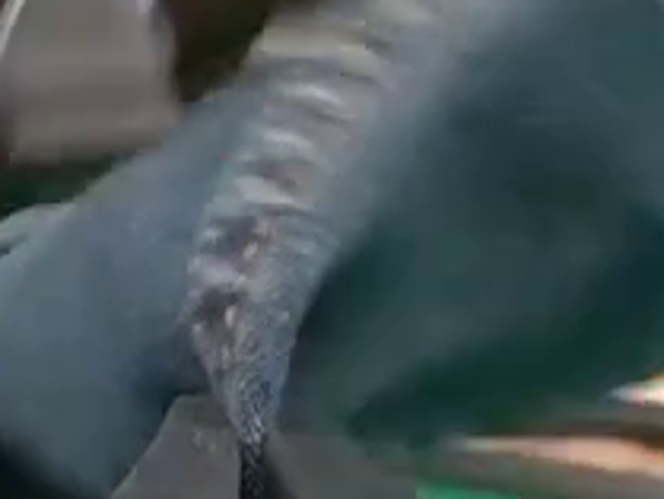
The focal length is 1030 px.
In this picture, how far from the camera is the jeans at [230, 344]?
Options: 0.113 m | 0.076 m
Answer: 0.113 m
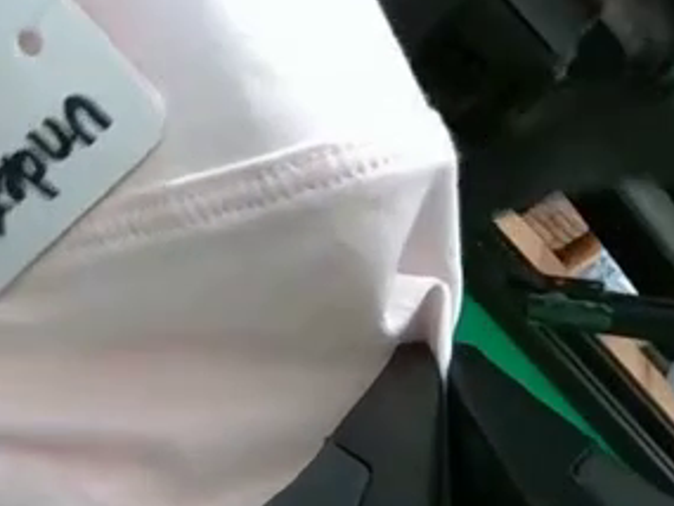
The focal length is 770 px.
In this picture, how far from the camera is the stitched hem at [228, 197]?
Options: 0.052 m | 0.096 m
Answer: 0.096 m
